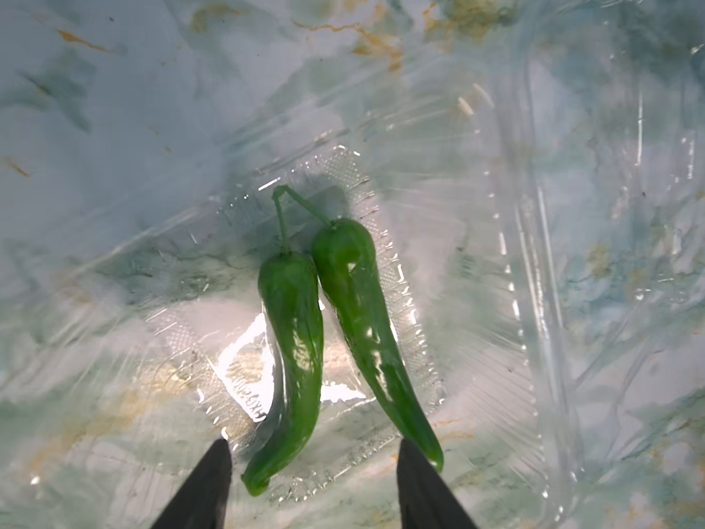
For the jaws to point directly at the small green pepper at pixel <343, 249>, the camera frame direction is up.
Relative to the gripper, the small green pepper at pixel <343, 249> is on the right.
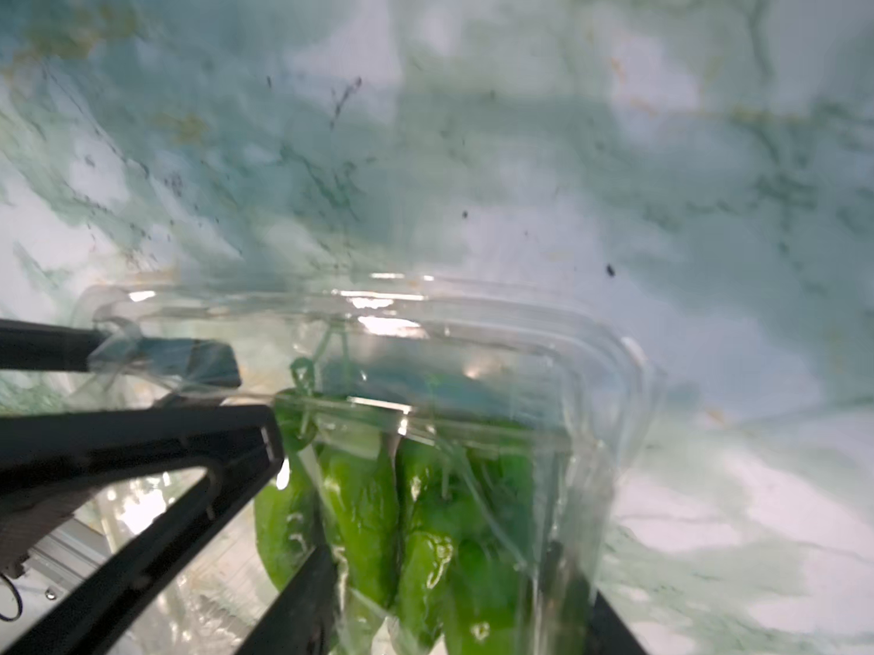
For the jaws to point directly at the container at pixel <462, 405>, the camera frame direction is up.
Relative to the gripper, the container at pixel <462, 405> is on the right.
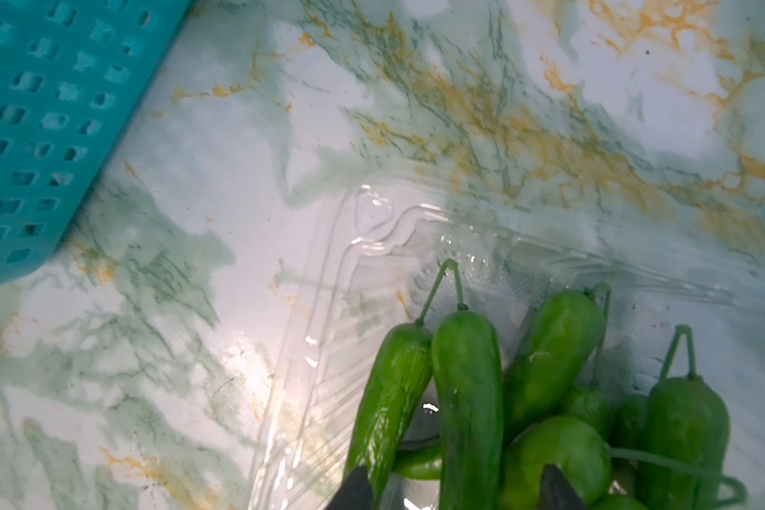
For the jaws to point directly at the teal basket at pixel <14, 14>, the camera frame direction is up.
Relative to the gripper, the teal basket at pixel <14, 14> is on the left.
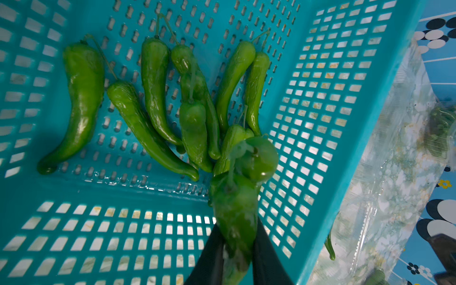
For the jaws to point directly at the small green pepper at pixel <83, 61>, the camera frame direction is up.
Relative to the gripper, the teal basket at pixel <113, 221> is on the left.
